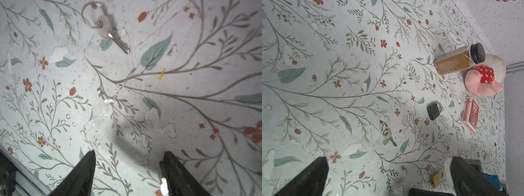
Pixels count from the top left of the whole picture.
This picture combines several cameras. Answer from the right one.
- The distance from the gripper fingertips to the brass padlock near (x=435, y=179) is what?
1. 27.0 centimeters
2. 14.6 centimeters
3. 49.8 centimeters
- 1
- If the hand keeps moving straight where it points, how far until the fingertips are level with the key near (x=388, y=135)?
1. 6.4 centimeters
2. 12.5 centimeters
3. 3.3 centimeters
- 2
